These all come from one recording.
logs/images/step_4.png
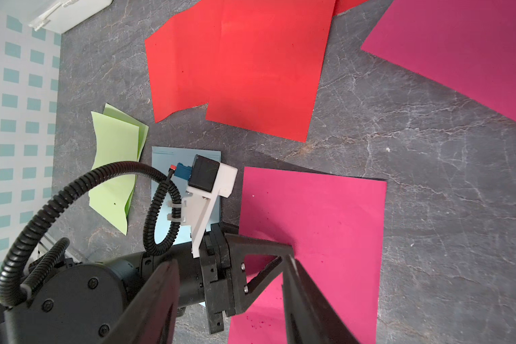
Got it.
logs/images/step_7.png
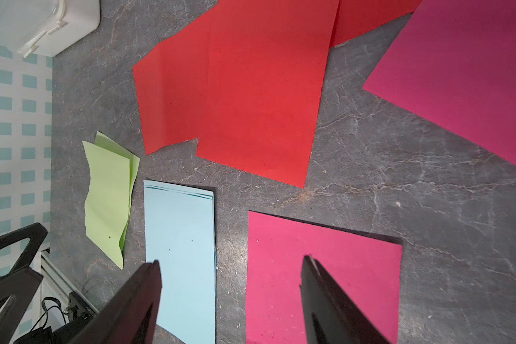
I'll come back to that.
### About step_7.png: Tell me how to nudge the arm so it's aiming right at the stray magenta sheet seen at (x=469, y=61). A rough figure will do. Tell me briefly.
Move 18 cm to the right and 7 cm up.

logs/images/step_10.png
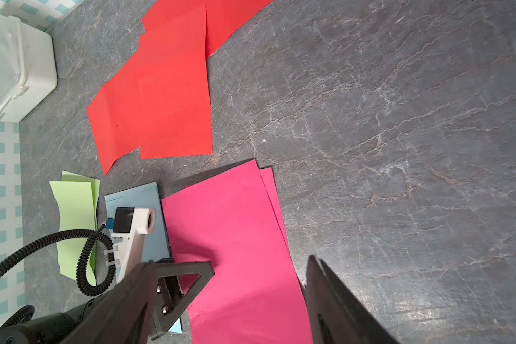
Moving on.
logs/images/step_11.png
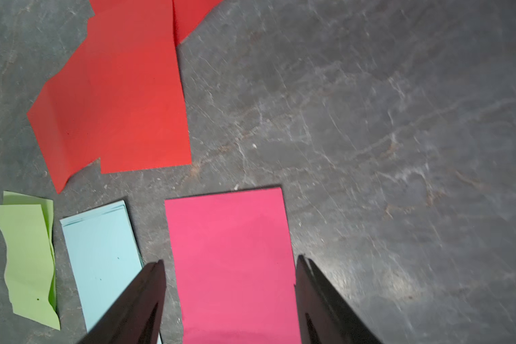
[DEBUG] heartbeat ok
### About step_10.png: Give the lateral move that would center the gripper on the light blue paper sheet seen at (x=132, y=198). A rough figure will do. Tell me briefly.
Best guess: 17 cm to the left.

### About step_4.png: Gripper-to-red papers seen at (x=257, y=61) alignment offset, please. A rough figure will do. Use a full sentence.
4 cm to the right and 5 cm up should do it.

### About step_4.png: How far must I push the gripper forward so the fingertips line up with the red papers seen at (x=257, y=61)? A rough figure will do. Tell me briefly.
Approx. 25 cm.

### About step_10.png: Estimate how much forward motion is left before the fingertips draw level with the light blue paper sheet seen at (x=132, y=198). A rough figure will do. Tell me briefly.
I'd say 27 cm.

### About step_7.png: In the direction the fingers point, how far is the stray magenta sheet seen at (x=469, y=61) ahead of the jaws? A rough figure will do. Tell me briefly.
Roughly 12 cm ahead of the tips.

